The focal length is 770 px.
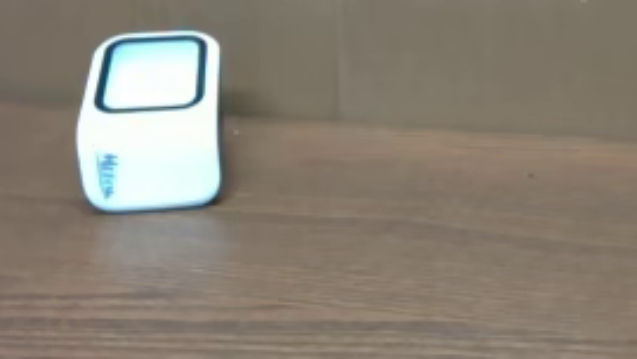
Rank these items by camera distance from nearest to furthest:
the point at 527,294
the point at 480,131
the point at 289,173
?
the point at 527,294
the point at 289,173
the point at 480,131

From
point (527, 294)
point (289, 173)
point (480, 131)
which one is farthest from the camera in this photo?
point (480, 131)

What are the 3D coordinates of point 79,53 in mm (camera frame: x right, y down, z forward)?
(-209, -113, 713)

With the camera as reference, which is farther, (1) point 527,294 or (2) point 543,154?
(2) point 543,154

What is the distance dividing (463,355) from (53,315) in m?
0.23

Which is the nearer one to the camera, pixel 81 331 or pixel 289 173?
pixel 81 331

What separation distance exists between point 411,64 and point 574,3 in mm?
139

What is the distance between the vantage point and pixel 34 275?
480 millimetres

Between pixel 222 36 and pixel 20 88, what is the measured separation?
0.707 ft

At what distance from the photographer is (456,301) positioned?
1.394ft

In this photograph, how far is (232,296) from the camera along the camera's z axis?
0.45 metres

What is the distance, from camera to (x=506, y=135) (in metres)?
0.62

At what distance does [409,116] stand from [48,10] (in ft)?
1.09

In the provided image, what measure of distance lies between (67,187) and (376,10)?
268 mm

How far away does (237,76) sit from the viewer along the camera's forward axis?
67.6cm

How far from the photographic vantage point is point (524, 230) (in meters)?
0.49

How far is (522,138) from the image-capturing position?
61.6 centimetres

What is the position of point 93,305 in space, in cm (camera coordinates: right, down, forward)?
(-12.2, 7.0, 44.6)

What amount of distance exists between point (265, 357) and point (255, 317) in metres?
0.03

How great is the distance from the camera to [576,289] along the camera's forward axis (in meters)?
0.43

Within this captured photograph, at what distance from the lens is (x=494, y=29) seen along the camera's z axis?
59.0 centimetres

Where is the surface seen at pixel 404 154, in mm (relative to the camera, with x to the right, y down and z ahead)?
(70, -20, 600)

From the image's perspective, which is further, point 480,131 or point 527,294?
point 480,131
